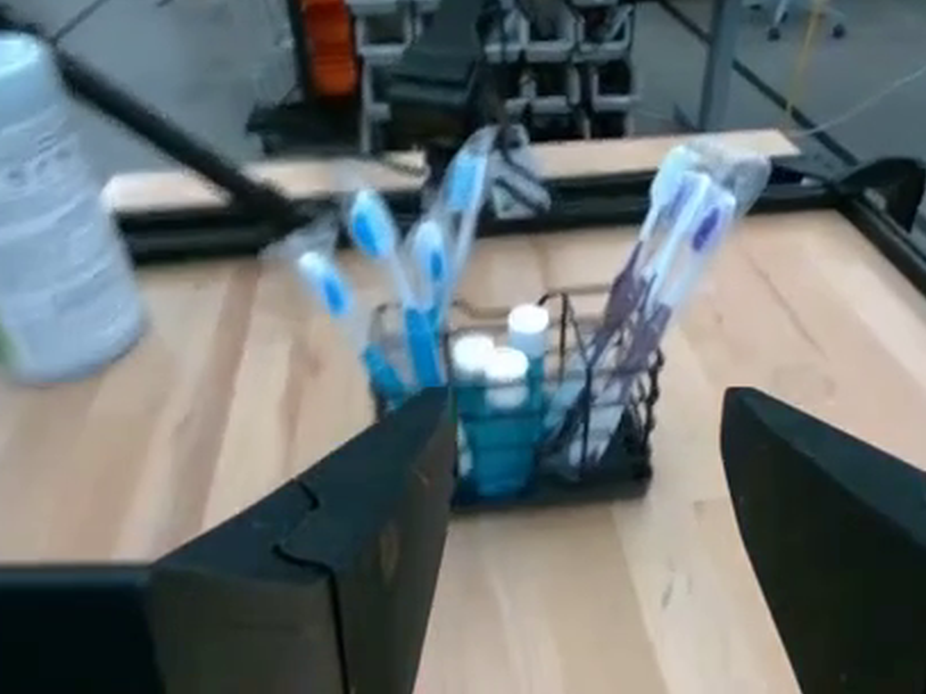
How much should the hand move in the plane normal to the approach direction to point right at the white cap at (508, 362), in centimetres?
Left: 1.5 centimetres; down: 11.3 centimetres.
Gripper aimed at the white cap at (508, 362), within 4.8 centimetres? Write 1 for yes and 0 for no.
0
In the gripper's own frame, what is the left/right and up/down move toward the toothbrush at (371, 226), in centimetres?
Left: 7.6 centimetres; down: 3.3 centimetres.
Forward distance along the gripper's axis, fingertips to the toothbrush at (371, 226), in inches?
About 8.7 inches.
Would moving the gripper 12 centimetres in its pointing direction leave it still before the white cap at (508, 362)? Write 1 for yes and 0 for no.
1
